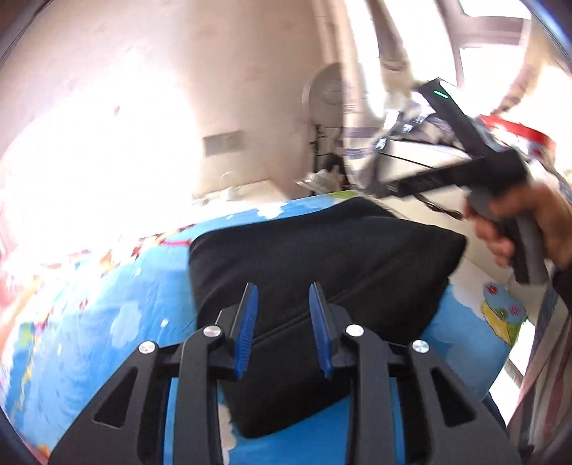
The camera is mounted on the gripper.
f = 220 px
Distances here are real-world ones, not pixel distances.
distance from the point at (340, 270) to the point at (166, 128) is roughly 89.9 centimeters
The Euclidean distance from the point at (219, 137) to the point at (225, 191) measures 26.8 centimeters.
Comparing how far the point at (227, 291) and the point at (166, 128) are from the camera, the farther is the point at (166, 128).
The point at (227, 291) and the point at (333, 323) are 17.7 centimeters apart.
The distance between the lens and the point at (340, 270) is 23.1 centimeters.
The point at (219, 137) is at a depth of 83.6 centimeters.
Comparing how far the point at (225, 191) and the point at (241, 241) are from the camera, the nearer is the point at (241, 241).
